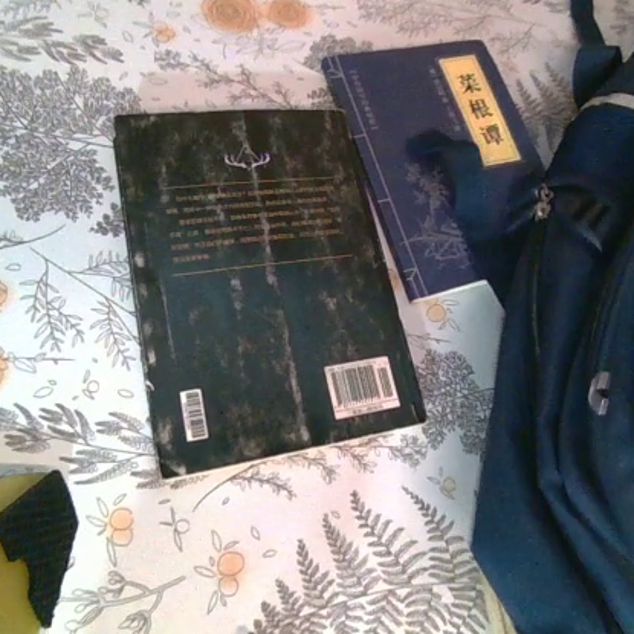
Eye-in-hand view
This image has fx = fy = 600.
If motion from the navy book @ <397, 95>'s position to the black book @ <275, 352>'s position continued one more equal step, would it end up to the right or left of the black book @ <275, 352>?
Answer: left
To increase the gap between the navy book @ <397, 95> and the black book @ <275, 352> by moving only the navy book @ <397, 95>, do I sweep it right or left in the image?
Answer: right
